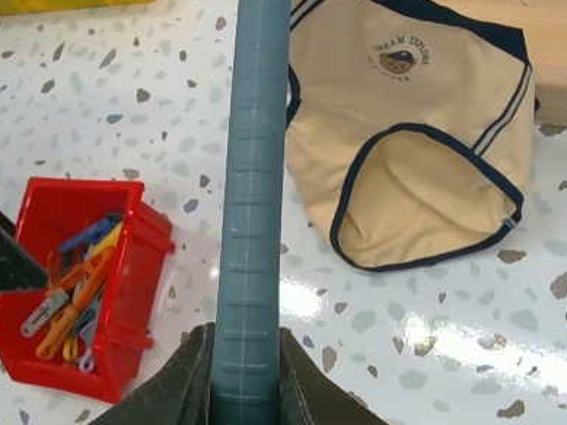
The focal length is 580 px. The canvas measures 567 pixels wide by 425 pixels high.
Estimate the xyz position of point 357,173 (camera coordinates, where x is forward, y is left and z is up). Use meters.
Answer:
(0.456, -0.057, 0.029)

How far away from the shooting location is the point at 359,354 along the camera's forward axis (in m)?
0.442

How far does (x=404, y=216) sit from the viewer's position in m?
0.465

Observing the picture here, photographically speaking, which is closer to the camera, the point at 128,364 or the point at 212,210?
the point at 128,364

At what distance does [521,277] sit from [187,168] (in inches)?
12.12

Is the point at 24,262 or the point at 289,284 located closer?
the point at 24,262

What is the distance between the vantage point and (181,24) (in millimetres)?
621

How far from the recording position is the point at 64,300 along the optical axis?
0.482m

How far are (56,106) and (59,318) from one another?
266 mm

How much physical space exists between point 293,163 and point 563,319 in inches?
9.12

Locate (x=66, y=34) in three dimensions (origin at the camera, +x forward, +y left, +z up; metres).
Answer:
(0.671, 0.252, 0.206)

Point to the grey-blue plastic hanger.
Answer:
(249, 131)

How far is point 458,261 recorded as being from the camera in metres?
0.448

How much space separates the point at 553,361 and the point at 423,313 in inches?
3.72

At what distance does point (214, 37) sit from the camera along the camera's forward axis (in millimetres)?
600

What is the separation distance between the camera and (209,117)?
22.33 inches

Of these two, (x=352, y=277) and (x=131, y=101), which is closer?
(x=352, y=277)

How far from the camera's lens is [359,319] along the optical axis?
0.452 meters
